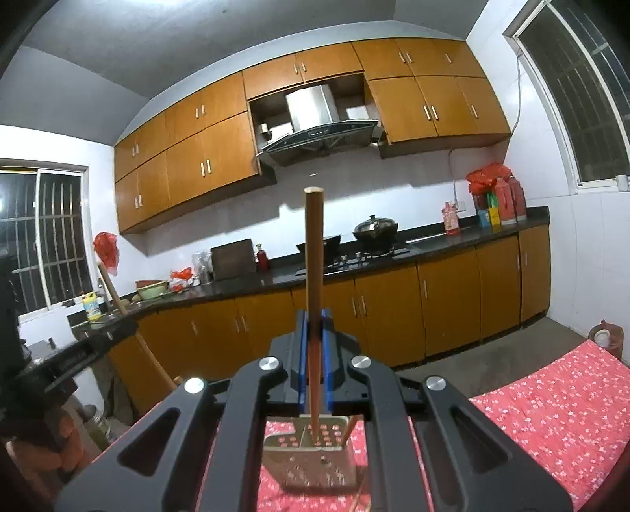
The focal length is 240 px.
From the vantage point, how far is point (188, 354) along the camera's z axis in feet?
5.247

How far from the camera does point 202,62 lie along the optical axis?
158.6 centimetres

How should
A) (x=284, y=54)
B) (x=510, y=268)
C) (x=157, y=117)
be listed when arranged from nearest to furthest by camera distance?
(x=510, y=268)
(x=284, y=54)
(x=157, y=117)

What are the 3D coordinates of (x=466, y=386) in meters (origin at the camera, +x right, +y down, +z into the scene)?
(0.864, 0.735, 1.023)

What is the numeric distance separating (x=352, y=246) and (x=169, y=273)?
1.840 metres

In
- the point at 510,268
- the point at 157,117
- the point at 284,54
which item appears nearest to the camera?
the point at 510,268

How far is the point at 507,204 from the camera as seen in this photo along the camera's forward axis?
1.338 metres

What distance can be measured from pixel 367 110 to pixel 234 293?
1751 mm

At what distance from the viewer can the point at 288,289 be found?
56.07 inches

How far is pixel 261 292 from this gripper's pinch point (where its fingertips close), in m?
1.370

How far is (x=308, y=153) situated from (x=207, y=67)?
143.2 cm

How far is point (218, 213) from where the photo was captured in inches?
80.44

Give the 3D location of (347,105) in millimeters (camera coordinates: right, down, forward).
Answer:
(289, -1303, 1778)

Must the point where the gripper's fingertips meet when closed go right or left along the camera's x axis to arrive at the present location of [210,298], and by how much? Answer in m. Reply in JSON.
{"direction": "left", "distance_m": 0.695}

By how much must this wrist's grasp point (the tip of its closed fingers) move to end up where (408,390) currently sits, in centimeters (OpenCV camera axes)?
(2.9, 0.6, -6.5)

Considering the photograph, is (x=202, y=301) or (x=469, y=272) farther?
(x=202, y=301)

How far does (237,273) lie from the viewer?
2001 millimetres

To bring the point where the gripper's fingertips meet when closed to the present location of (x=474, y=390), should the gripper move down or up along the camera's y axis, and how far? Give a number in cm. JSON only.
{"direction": "down", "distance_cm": 70.0}

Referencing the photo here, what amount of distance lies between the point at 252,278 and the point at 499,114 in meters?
2.416

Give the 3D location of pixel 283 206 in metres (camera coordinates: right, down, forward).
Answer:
(-0.252, -0.413, 1.956)

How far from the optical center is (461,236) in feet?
4.799

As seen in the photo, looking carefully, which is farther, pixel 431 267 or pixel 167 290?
pixel 167 290

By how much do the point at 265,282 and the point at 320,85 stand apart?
1.492 metres

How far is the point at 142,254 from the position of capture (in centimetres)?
215.5

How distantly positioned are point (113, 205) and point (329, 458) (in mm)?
2704

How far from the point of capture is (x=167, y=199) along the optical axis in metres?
1.694

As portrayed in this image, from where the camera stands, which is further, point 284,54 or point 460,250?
point 284,54
